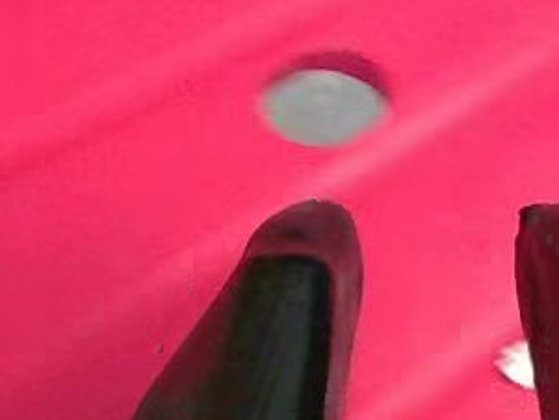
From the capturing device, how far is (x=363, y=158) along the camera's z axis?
0.620 ft

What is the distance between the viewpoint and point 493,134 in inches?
7.62

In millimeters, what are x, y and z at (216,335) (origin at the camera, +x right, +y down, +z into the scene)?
(-5, 11, 67)

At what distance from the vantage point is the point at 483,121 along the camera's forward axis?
19.6 centimetres

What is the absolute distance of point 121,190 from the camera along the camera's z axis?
0.600ft

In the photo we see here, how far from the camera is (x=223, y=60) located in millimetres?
205

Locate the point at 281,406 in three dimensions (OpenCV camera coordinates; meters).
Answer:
(0.000, 0.015, 0.058)

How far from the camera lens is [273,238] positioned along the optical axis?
8.0 centimetres

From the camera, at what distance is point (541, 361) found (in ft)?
0.292

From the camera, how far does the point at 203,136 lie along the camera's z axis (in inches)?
7.55

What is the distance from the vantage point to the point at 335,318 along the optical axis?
0.232 ft
